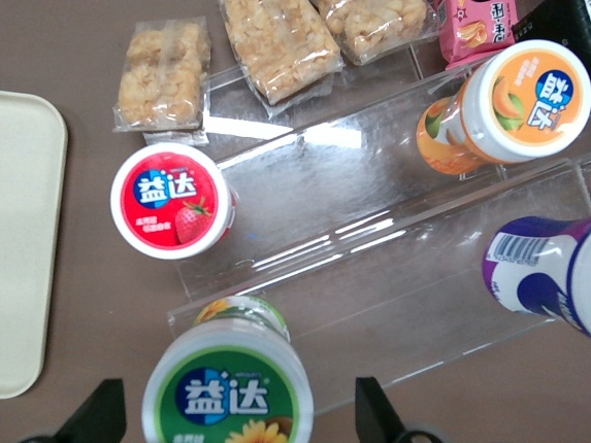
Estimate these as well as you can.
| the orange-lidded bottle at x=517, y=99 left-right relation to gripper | right |
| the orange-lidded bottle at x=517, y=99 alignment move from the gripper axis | right by 12.6 centimetres / up by 11.7 centimetres |
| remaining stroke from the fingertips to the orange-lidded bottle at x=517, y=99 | 4.6 centimetres |
